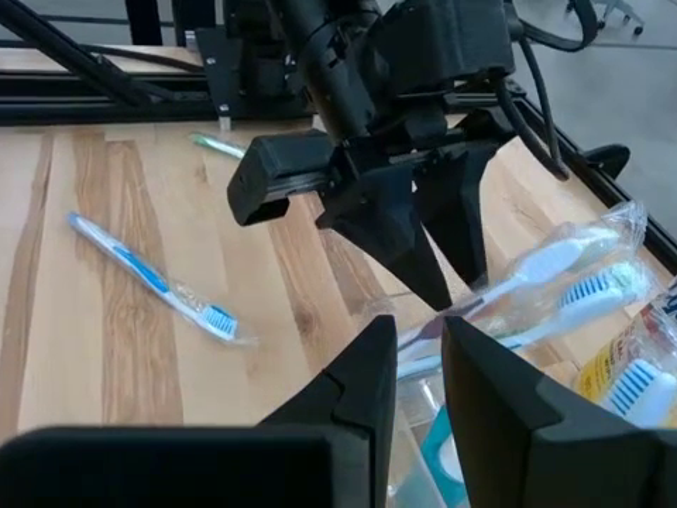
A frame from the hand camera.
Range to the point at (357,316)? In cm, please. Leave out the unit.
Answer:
37.2
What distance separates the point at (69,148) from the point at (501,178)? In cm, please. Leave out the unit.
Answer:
46.0
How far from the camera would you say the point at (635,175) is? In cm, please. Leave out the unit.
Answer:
231.3
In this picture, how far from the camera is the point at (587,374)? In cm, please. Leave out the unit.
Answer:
33.3
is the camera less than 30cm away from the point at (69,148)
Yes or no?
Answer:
no
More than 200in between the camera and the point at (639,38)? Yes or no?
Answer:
no
